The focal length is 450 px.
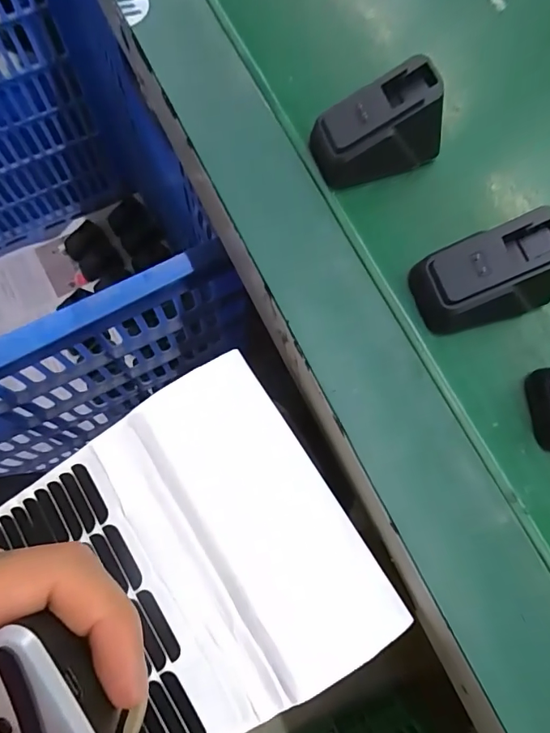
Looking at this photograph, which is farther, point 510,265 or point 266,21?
point 266,21

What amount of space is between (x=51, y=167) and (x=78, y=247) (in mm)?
126

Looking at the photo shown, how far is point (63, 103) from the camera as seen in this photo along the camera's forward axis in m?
0.661

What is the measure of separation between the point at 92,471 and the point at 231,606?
10.3 centimetres

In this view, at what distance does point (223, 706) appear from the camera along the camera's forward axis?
8.36 inches

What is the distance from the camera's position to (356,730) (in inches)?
27.26

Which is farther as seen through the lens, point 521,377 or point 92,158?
point 92,158

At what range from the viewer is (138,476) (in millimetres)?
244

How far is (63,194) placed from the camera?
0.783 meters

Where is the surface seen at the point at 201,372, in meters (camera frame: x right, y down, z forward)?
(-0.041, 0.004, 0.251)

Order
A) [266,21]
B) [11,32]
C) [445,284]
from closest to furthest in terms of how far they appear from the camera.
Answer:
[445,284], [11,32], [266,21]

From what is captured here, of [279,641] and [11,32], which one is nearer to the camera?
[279,641]

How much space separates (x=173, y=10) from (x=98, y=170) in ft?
1.754

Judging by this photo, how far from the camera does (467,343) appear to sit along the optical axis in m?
0.243

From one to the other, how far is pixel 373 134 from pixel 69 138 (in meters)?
0.634

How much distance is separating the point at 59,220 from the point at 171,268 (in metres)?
0.594

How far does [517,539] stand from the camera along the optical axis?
20.1 centimetres

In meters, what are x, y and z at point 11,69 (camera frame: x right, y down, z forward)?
(-0.339, -0.380, 0.597)

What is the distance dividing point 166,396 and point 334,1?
1.287m

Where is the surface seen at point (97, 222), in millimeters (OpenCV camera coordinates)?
(-316, -254, 814)

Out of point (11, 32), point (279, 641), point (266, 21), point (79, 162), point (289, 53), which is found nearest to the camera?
point (279, 641)

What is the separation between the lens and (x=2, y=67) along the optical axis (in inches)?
23.28

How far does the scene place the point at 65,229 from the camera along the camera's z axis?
2.705 ft
